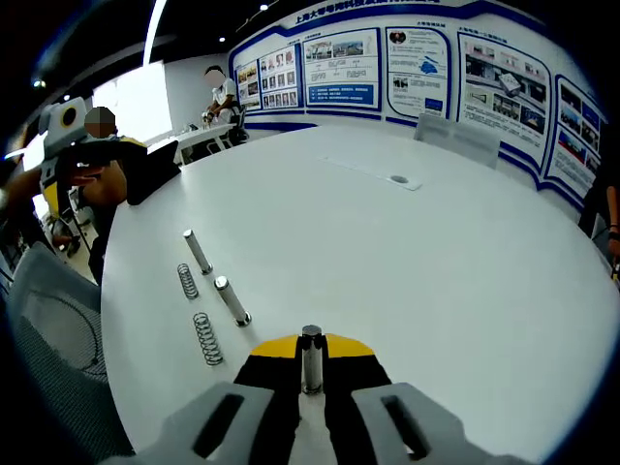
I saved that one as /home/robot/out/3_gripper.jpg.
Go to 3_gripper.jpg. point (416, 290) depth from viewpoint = 0.19 m.
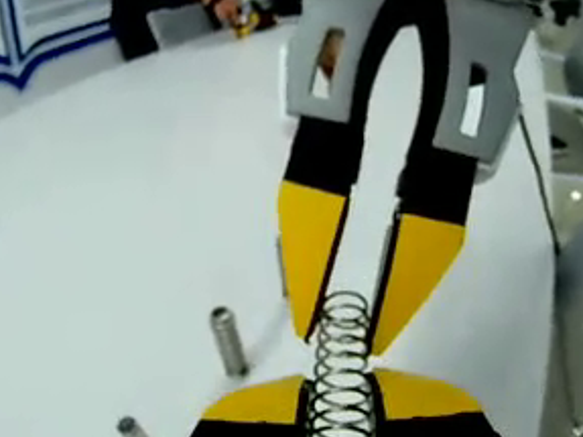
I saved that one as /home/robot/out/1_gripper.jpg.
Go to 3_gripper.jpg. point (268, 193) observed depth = 0.37 m.
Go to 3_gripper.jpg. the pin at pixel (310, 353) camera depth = 0.11 m.
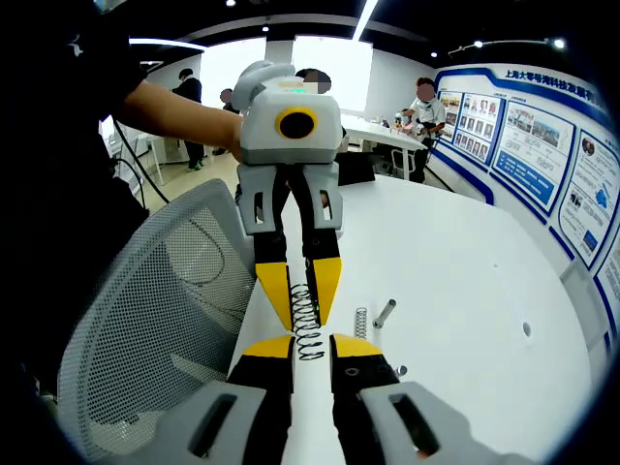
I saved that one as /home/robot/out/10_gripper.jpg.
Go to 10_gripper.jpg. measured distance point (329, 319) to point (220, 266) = 0.18 m.
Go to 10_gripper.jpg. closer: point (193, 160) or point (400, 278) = Point (400, 278).
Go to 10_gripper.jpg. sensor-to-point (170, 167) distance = 2.90 m.
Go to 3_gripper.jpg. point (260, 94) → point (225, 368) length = 4.08 m.
